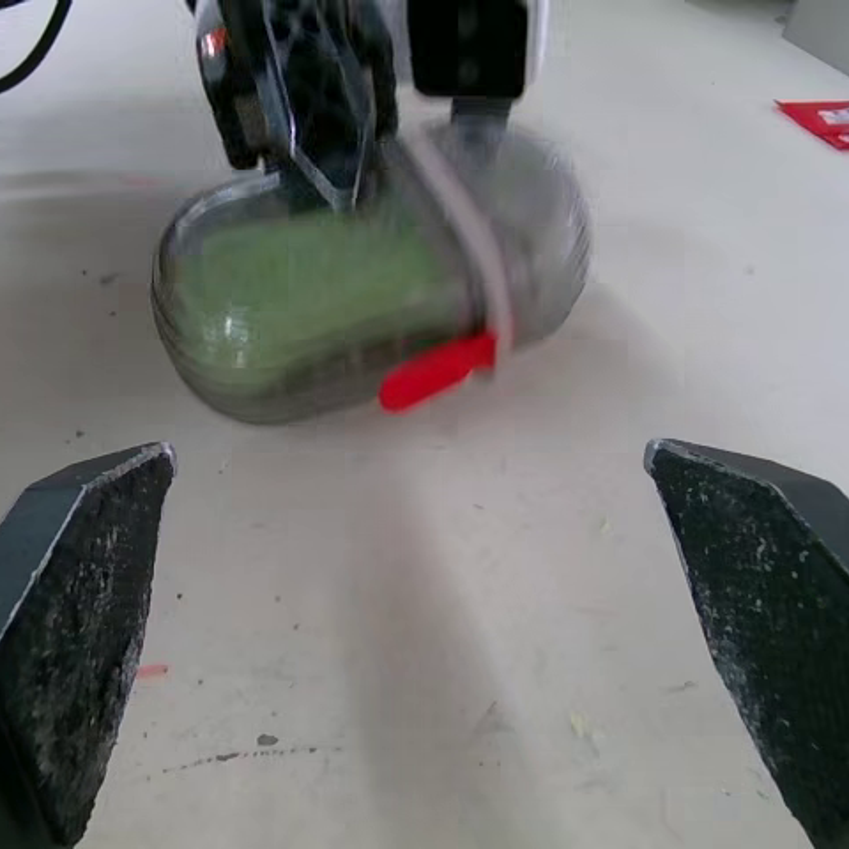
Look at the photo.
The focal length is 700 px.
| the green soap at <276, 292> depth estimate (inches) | 6.7 |
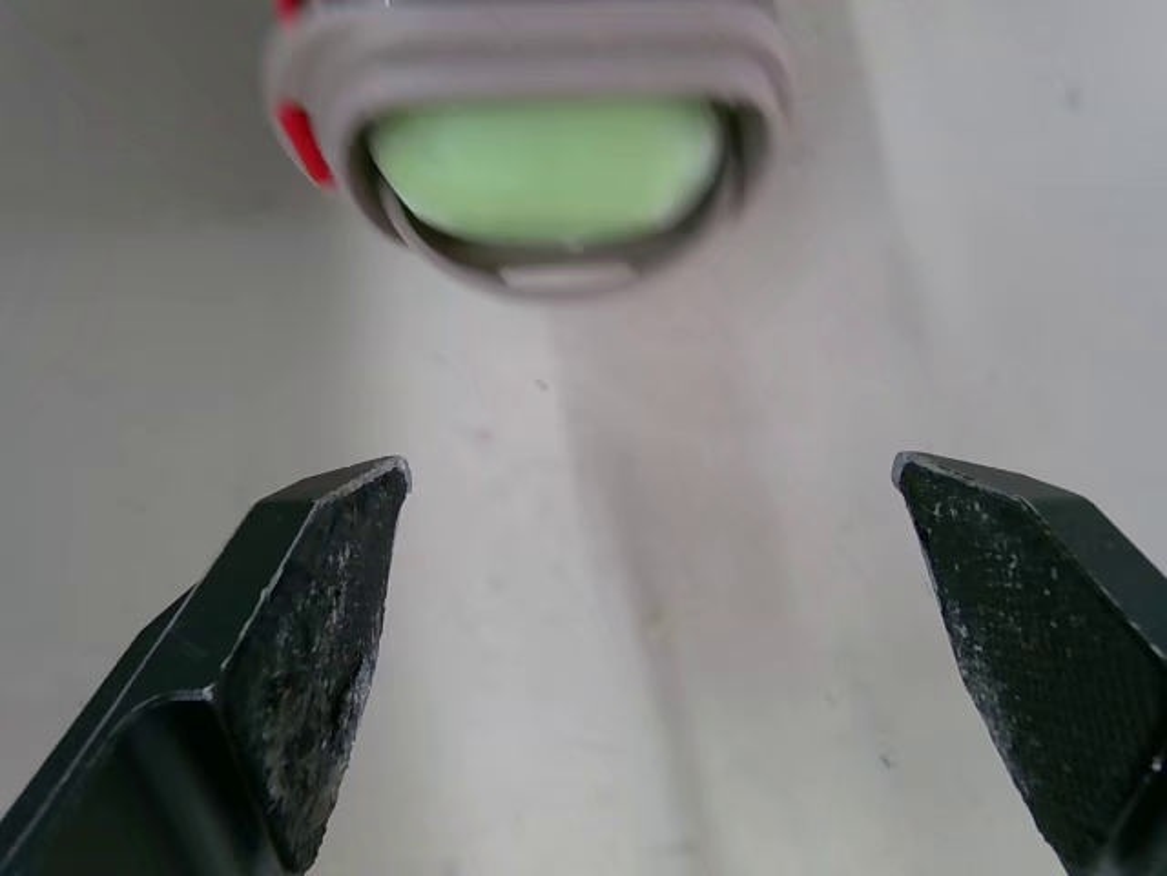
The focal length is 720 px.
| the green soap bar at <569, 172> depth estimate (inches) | 3.7 |
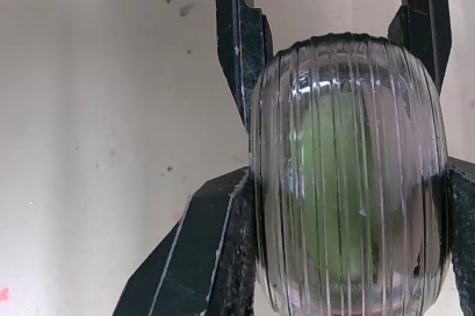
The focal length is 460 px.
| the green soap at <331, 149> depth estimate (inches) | 3.4 |
